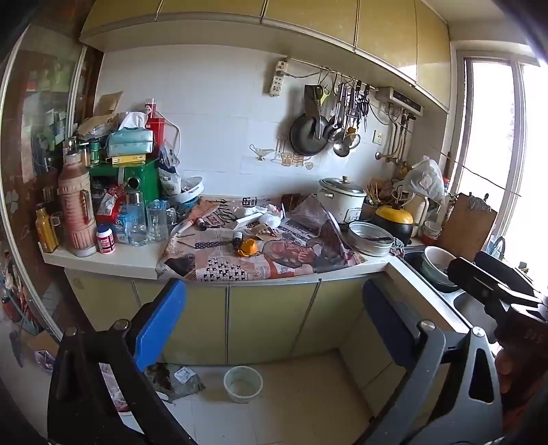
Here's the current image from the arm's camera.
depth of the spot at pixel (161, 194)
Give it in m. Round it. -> roughly 0.83 m
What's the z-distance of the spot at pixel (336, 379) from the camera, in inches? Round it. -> roughly 35 in
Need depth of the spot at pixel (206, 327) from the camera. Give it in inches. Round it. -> roughly 27 in
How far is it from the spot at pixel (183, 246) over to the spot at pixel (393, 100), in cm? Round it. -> roughly 124 cm
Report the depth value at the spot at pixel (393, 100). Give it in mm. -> roughly 890 mm
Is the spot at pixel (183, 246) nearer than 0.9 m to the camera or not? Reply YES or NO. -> YES
